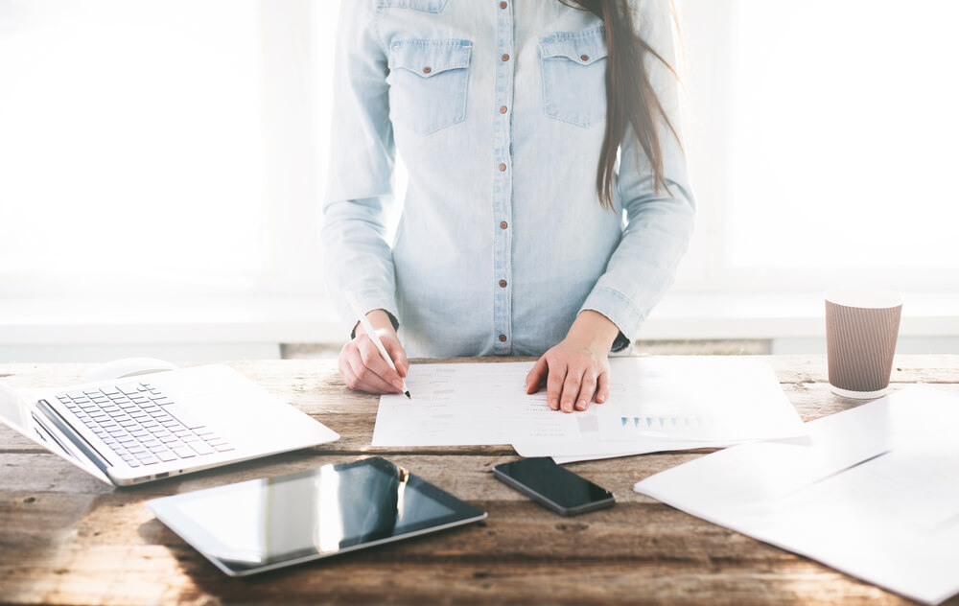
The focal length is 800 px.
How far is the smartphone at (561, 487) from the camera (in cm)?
75.0
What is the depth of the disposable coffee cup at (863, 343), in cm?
100.7
